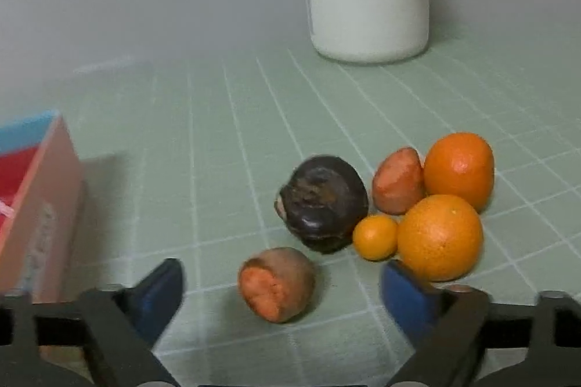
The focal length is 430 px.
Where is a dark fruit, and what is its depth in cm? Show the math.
Location: (323, 203)
Edges: (298, 239), (351, 165)
Span in the image = sqrt((351 - 298)^2 + (239 - 165)^2) = 91 px
Real span ≈ 4.7 cm
Distance from the camera = focal length * real span / span in the image = 430 * 4.7 / 91 = 22.2 cm
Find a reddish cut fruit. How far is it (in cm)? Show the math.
Location: (278, 283)
Edges: (248, 305), (311, 262)
Span in the image = sqrt((311 - 248)^2 + (305 - 262)^2) = 76 px
Real span ≈ 3.2 cm
Distance from the camera = focal length * real span / span in the image = 430 * 3.2 / 76 = 18.1 cm
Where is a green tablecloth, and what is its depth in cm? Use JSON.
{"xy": [545, 122], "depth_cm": 29.3}
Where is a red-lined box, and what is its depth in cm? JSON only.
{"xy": [51, 180], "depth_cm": 22.6}
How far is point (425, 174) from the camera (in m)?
0.220
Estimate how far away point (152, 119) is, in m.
0.375
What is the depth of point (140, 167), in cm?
30.7
